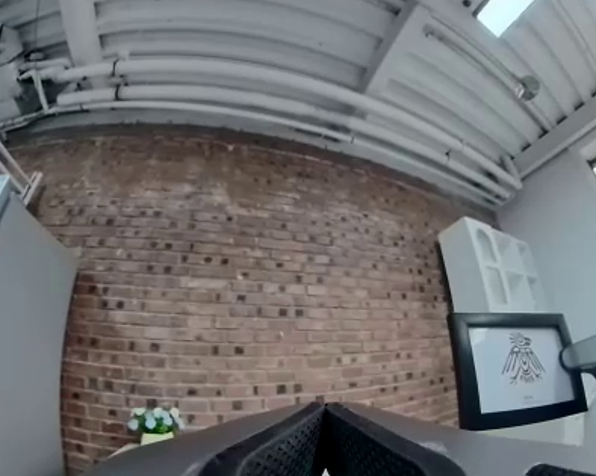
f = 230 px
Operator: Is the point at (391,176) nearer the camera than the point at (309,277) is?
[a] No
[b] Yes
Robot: [a] No
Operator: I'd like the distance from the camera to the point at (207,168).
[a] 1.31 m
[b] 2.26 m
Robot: [a] 1.31 m
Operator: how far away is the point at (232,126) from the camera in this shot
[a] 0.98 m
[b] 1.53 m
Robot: [b] 1.53 m
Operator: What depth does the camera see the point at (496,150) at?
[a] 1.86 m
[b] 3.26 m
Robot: [a] 1.86 m
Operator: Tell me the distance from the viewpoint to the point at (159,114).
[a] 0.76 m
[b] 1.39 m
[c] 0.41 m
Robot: [b] 1.39 m
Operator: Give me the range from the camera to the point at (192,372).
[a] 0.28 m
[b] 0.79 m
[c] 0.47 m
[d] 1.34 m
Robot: [b] 0.79 m
